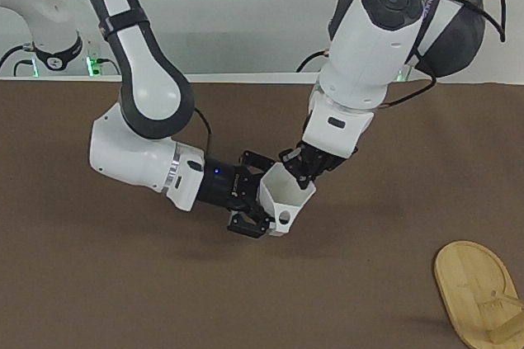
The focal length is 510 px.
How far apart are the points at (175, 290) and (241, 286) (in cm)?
12.1
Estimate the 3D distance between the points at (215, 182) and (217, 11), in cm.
120.1
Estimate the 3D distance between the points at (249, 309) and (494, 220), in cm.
53.6
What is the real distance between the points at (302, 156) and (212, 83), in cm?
56.8
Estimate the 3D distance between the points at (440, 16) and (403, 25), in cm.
10.1
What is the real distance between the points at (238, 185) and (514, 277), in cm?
55.6
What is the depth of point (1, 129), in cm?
113.8
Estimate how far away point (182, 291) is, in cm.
92.4
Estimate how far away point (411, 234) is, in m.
0.99
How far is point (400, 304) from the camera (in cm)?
91.7
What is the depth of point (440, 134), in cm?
114.1
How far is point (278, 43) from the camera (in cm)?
194.8
